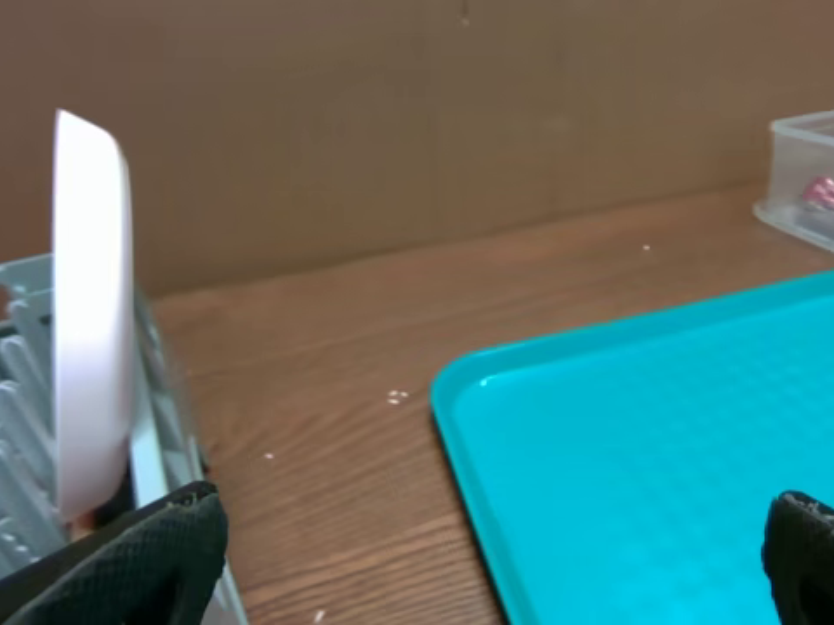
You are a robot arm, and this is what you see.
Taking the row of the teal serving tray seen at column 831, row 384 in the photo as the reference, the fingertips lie below it.
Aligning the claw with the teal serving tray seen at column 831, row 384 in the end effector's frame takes 22.5 centimetres to the right and 13.8 centimetres down.
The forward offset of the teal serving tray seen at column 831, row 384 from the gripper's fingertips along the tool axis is 25.0 centimetres.
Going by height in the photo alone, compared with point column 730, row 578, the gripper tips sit higher.
